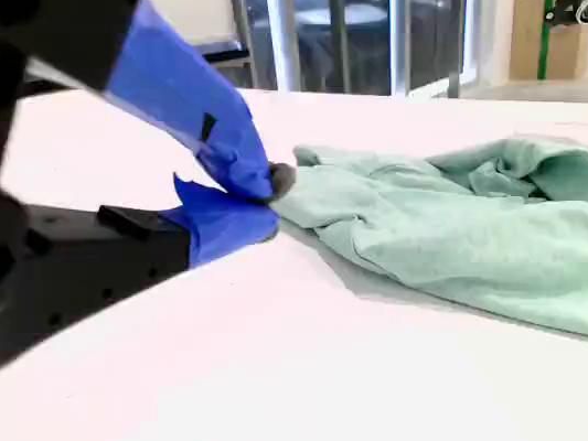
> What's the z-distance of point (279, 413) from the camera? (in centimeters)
About 16.2cm from the camera.
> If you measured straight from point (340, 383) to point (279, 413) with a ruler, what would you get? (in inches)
Approximately 1.0in.
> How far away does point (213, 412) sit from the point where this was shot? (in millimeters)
Depth: 165mm.
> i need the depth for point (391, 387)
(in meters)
Roughly 0.168m from the viewpoint.
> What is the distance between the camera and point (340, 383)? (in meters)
0.172m or so.
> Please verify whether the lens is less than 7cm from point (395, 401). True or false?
false
